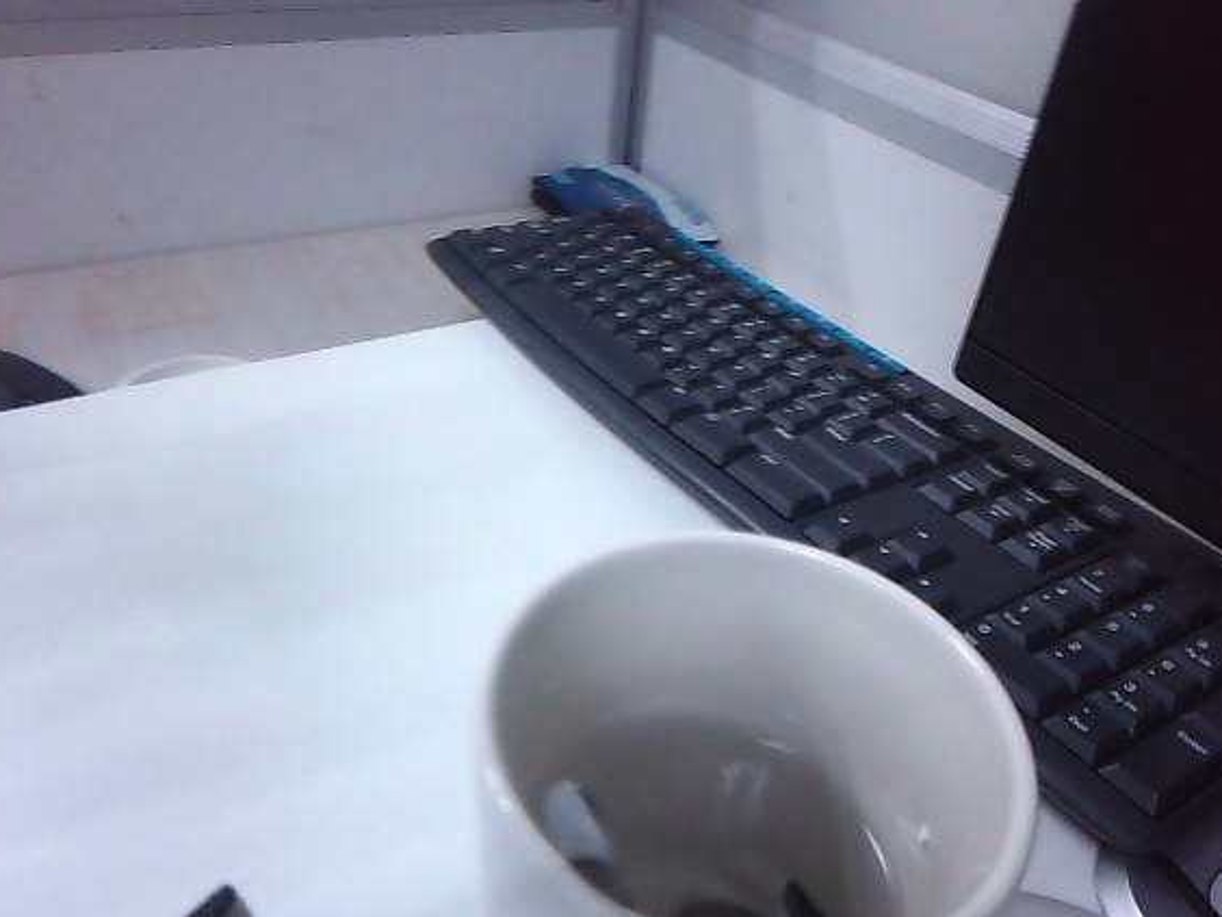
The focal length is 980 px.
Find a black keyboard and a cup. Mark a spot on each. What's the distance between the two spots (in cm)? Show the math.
Black keyboard: at (1138, 651), depth ≈ 30.3 cm
Cup: at (765, 716), depth ≈ 19.2 cm
Gap across the image ≈ 13.2 cm
Depth gap = 30.3 - 19.2 = 11.1 cm
Straight-line distance = √(gap across the image² + depth gap²) = √(13.2² + 11.1²) = 17.2 cm
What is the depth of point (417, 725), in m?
0.298
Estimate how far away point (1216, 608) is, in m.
0.326
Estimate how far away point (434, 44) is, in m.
0.635
